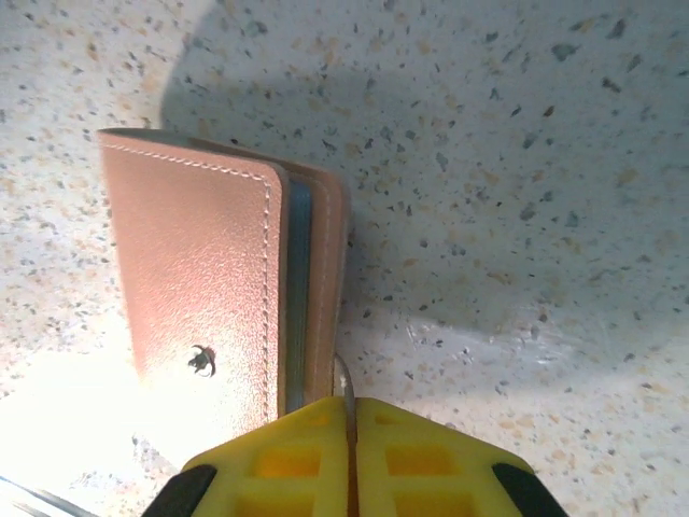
Prompt: Roughly how much farther back than point (437, 135) is point (17, 215), in centimeters? No need to be exact.
Response: about 5 centimeters

Prompt: Compute the depth of the holder at (195, 270) in camera coordinates. Report lengths in centimeters. No need to be exact.
Response: about 10 centimeters

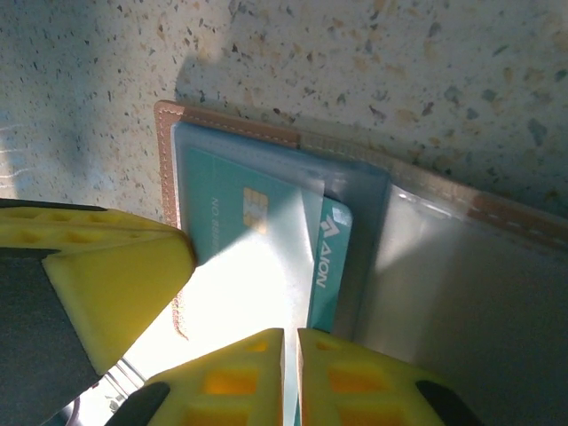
Prompt: Roughly how much farther back than point (12, 337) is point (114, 34), in centimeters? No need to be exact.
Response: about 4 centimeters

Prompt: Compute the depth of the chip card at (232, 213) in camera coordinates. Report lengths in centimeters. No need to be exact.
Response: about 9 centimeters

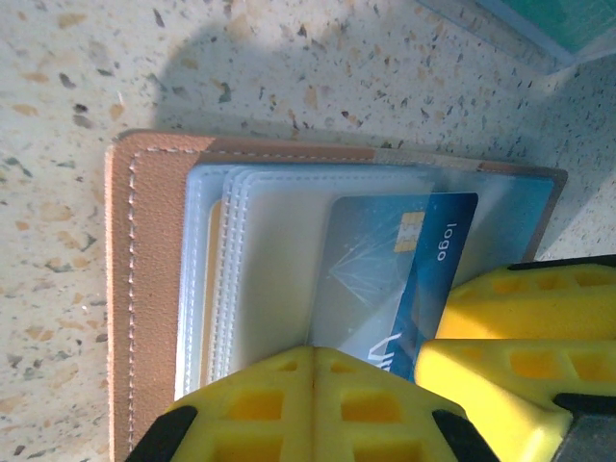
Prompt: Roughly how much farther back than point (302, 245) is the card at (423, 260), in centimeters? No need to be exact.
Response: about 3 centimeters

Prompt: Compute the depth of point (176, 184) in camera coordinates. Report lengths in centimeters. No need to be exact.
Response: about 7 centimeters

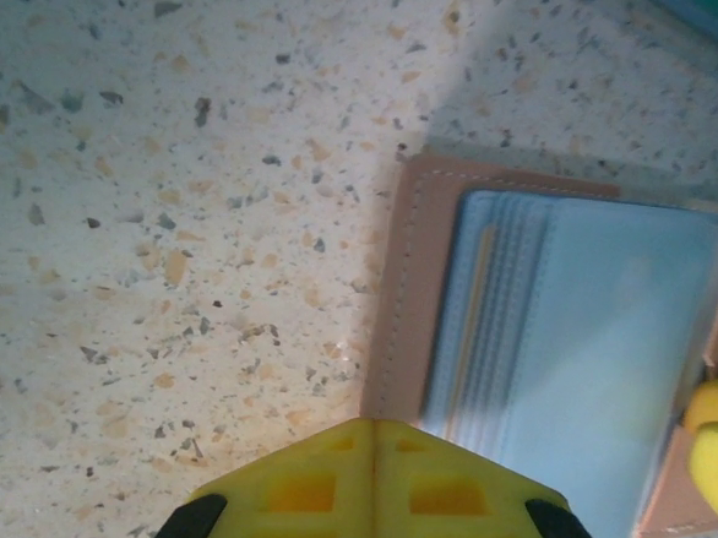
Prompt: Compute the depth of the card holder at (404, 284) in camera coordinates. Report lengths in centimeters. No need to be exact.
Response: about 9 centimeters

